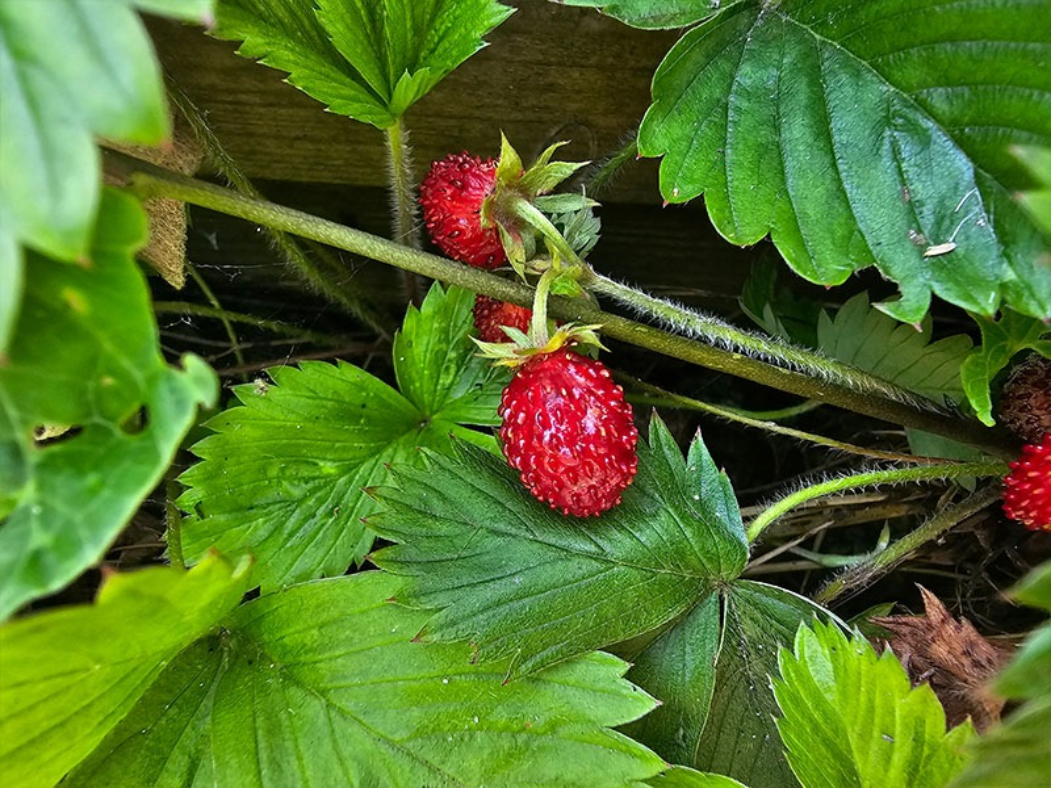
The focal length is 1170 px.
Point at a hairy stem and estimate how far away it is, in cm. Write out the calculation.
Pixel: (559, 309)
Edge pixels: (105, 158), (1012, 453)
Span in the image = sqrt((1012 - 105)^2 + (453 - 158)^2) = 954 px
Physical span ≈ 9.5 cm
Depth = focal length * physical span / span in the image = 1170 * 9.5 / 954 = 11.7 cm
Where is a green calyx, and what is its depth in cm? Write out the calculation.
Pixel: (524, 205)
Edge pixels: (502, 133), (523, 276)
Span in the image = sqrt((523 - 502)^2 + (276 - 133)^2) = 145 px
Physical span ≈ 1.4 cm
Depth = focal length * physical span / span in the image = 1170 * 1.4 / 145 = 11.3 cm
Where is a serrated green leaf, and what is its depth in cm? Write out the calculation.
Pixel: (559, 556)
Edge pixels: (377, 561), (745, 543)
Span in the image = sqrt((745 - 377)^2 + (561 - 543)^2) = 368 px
Physical span ≈ 3.7 cm
Depth = focal length * physical span / span in the image = 1170 * 3.7 / 368 = 11.8 cm
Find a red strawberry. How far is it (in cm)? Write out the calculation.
Pixel: (569, 432)
Edge pixels: (539, 353), (598, 514)
Span in the image = sqrt((598 - 539)^2 + (514 - 353)^2) = 171 px
Physical span ≈ 1.6 cm
Depth = focal length * physical span / span in the image = 1170 * 1.6 / 171 = 10.9 cm
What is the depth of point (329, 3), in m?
0.116
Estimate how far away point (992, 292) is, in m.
0.107
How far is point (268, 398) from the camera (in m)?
0.131
